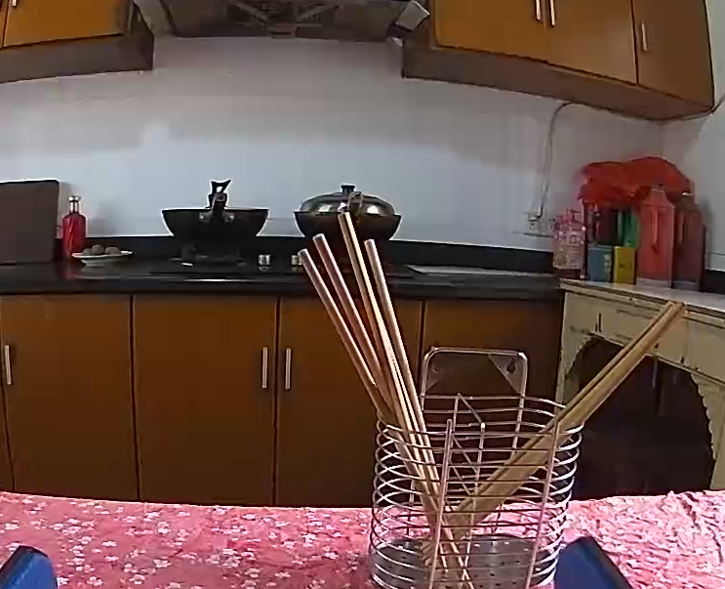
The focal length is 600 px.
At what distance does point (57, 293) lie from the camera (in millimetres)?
1376

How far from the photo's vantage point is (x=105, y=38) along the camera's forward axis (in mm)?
1540

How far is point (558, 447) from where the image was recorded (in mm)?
385

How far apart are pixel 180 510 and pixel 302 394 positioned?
102.5cm

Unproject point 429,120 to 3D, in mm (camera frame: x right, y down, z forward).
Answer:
(242, -616, 2065)

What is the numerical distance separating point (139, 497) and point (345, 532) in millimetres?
1203

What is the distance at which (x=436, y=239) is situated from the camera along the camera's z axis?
210.4 centimetres

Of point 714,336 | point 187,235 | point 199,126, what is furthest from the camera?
point 199,126

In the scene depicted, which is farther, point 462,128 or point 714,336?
point 462,128

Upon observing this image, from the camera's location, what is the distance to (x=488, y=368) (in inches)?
62.50

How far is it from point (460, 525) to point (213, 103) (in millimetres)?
1843

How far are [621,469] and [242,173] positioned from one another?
4.812 feet

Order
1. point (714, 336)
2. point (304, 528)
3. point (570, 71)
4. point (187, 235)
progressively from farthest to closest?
point (570, 71), point (187, 235), point (714, 336), point (304, 528)

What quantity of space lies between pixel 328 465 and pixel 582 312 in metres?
0.771

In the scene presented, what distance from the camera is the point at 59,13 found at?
1490 mm

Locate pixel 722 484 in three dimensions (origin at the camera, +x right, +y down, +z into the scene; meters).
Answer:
(0.625, 0.299, 0.861)

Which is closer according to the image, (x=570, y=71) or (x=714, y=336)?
(x=714, y=336)

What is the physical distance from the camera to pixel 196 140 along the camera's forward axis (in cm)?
194.2

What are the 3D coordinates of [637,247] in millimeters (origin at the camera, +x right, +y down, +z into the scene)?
(945, -183, 1920)

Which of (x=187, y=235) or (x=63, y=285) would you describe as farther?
(x=187, y=235)

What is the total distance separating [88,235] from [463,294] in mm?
1255

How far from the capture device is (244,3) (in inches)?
63.79

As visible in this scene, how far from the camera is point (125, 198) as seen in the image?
191.6 cm
